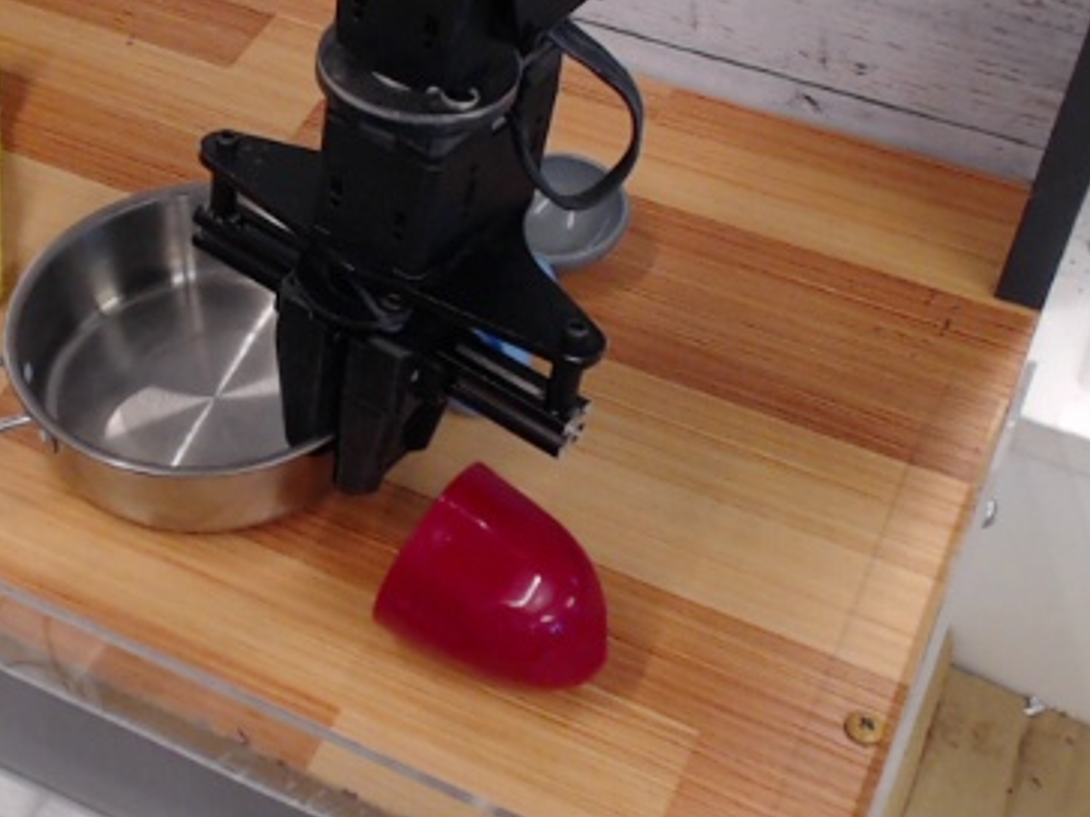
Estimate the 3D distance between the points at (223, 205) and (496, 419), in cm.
8.0
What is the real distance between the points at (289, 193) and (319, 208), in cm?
1.7
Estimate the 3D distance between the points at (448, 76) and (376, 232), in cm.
4.3
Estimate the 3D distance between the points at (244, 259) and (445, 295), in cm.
6.0
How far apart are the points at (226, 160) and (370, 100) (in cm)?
6.6
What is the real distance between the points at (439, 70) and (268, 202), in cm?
6.5
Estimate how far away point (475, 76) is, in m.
0.352
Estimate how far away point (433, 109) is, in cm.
34.5
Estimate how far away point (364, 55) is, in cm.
35.2
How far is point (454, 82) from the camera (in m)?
0.345
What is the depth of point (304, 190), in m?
0.398
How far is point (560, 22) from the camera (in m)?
0.354
